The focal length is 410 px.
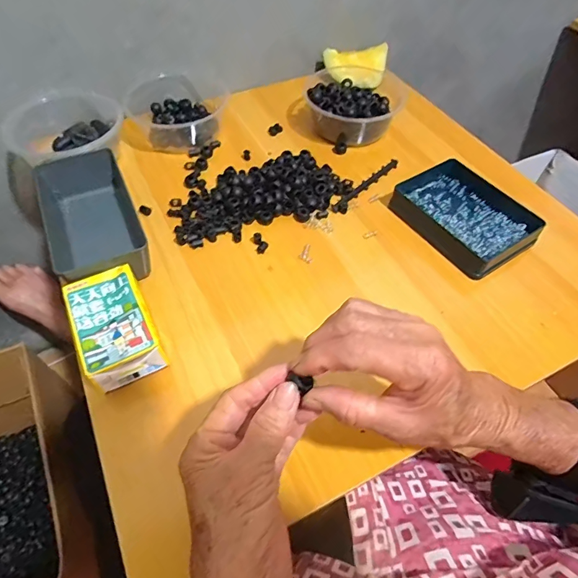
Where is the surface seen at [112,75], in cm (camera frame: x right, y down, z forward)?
(-24.5, -29.6, 57.5)

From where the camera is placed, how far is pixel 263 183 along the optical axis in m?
0.514

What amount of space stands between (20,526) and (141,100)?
0.744 metres

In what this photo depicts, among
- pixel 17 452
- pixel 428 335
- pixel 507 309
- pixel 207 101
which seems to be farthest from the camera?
pixel 17 452

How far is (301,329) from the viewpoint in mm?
419

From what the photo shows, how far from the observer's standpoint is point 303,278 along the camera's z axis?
18.07 inches

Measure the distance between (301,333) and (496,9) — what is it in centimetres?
84.0

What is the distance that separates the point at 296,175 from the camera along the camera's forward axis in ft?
1.752

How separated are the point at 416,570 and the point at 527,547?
8.5cm

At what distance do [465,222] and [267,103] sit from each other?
375 millimetres

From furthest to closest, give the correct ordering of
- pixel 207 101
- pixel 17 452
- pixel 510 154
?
1. pixel 510 154
2. pixel 17 452
3. pixel 207 101

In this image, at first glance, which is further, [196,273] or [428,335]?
[196,273]

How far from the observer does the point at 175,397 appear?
0.376 meters

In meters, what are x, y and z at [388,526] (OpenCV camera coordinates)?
(0.075, 0.178, 0.310)

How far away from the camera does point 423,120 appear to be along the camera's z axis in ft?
2.163

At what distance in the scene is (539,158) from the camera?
102.0 cm

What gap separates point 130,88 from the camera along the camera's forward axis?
594 mm

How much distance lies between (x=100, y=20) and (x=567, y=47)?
126.2 cm

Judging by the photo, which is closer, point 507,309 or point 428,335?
point 428,335

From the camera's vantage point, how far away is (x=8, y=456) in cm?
78.9

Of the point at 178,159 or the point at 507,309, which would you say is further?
the point at 178,159

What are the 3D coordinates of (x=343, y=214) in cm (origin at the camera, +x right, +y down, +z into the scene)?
(6.8, -9.3, 51.5)

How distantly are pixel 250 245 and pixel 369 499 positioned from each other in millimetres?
289
